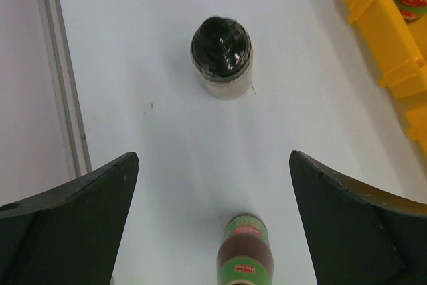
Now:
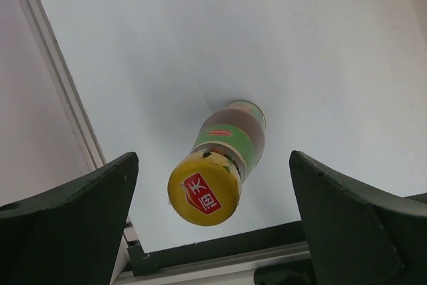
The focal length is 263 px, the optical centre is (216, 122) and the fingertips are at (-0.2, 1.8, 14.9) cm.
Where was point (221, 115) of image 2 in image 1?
[239, 242]
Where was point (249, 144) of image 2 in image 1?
[267, 277]
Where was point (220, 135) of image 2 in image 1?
[246, 272]
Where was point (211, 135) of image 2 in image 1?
[238, 271]
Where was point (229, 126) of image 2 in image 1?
[250, 259]
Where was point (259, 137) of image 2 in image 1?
[271, 264]
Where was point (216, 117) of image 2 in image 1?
[236, 245]
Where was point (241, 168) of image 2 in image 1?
out of view
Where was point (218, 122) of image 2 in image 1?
[239, 253]
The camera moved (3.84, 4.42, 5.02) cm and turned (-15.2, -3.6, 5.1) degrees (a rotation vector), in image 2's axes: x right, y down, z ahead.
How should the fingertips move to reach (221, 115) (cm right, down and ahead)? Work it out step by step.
Same point in image 1: (239, 242)
Lens distortion: small
Corrected for the turn = (239, 242) rotated by (15.2, 3.6, -5.1) degrees = (260, 163)
Shift in y = 163 - 115 = 48 px
Pixels from centre = 163 - 122 = 41 px
Depth = (focal length × move down - pixels from centre × move ahead) / shift = (263 × 4.42 - 41 × 5.02) / 48 = (1162.46 - 205.82) / 48 = 956.64 / 48 = 19.9 cm
Right of the camera = (x - centre x) × depth / focal length = (221 - 216) × 19.9 / 263 = 0.4 cm
Down from the camera = (y - centre y) × depth / focal length = (115 - 122) × 19.9 / 263 = -0.5 cm
Offset = (right, down, depth) - fingertips = (0.4, -0.5, 19.9) - (-0.2, 1.8, 14.9) = (0.6, -2.3, 5.0) cm
Would the fingertips close on that exact spot? no
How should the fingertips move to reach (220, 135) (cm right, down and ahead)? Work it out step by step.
Same point in image 1: (246, 272)
Lens distortion: small
Corrected for the turn = (246, 272) rotated by (15.2, 3.6, -5.1) degrees = (268, 188)
Shift in y = 188 - 135 = 53 px
Pixels from centre = 188 - 122 = 66 px
Depth = (focal length × move down - pixels from centre × move ahead) / shift = (263 × 4.42 - 66 × 5.02) / 53 = (1162.46 - 331.32) / 53 = 831.14 / 53 = 15.7 cm
Right of the camera = (x - centre x) × depth / focal length = (220 - 216) × 15.7 / 263 = 0.2 cm
Down from the camera = (y - centre y) × depth / focal length = (135 - 122) × 15.7 / 263 = 0.8 cm
Offset = (right, down, depth) - fingertips = (0.2, 0.8, 15.7) - (-0.2, 1.8, 14.9) = (0.4, -1.0, 0.8) cm
Would the fingertips close on that exact spot? maybe
